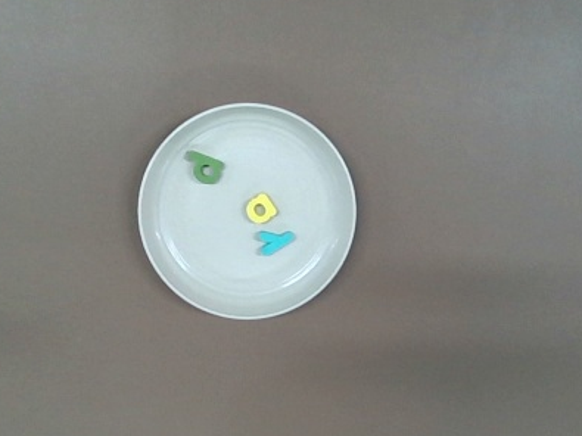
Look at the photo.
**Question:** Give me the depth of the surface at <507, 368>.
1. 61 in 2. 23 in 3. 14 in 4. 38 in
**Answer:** 2.

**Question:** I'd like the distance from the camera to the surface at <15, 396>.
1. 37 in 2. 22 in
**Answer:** 2.

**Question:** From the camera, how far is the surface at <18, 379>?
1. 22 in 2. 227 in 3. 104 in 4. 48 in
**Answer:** 1.

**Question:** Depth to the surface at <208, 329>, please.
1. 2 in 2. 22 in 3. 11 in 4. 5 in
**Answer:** 2.

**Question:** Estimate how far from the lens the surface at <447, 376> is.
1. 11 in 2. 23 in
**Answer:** 2.

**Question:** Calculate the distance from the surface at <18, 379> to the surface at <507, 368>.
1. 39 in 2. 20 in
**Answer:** 2.

